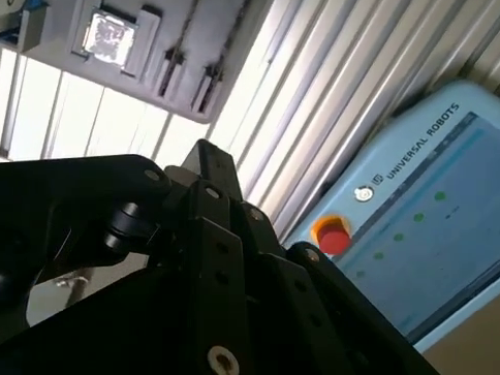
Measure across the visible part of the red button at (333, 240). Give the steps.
Real size: about 3.0 cm
Opposite edges: (325, 225), (341, 253)
Apparent size = sqrt((341 - 325)^2 + (253 - 225)^2) = 32 px
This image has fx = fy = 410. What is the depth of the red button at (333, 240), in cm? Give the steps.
Depth = focal length * real size / apparent size = 410 * 3.0 / 32 = 38.4 cm
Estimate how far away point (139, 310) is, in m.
0.08
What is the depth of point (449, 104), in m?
0.33
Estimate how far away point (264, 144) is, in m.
0.39
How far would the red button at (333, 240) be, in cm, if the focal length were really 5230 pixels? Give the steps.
Depth = focal length * real size / apparent size = 5230 * 3.0 / 32 = 490.3 cm
